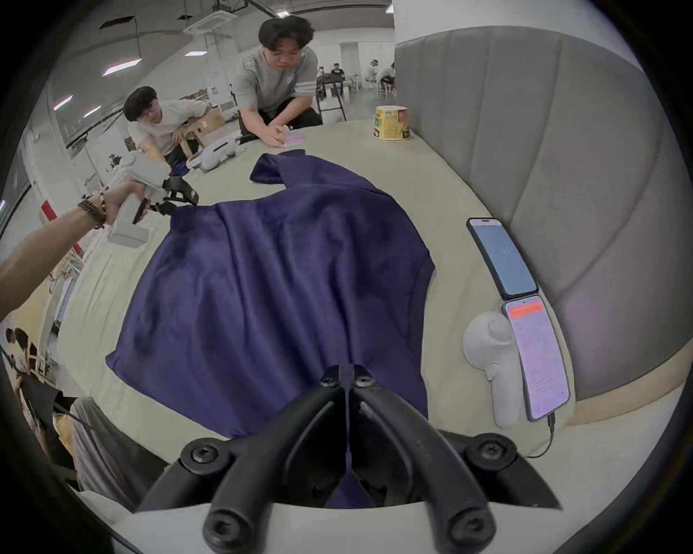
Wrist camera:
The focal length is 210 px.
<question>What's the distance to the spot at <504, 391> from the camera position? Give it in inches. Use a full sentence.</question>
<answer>The range from the camera to the spot at <504, 391> is 5.7 inches.</answer>
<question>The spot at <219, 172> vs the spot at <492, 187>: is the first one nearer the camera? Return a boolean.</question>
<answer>False</answer>
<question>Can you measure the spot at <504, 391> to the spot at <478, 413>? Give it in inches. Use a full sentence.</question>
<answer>distance from the spot at <504, 391> to the spot at <478, 413> is roughly 1.5 inches</answer>
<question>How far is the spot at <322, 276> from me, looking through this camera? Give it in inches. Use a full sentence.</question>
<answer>Seen from the camera, the spot at <322, 276> lies at a depth of 9.4 inches.</answer>
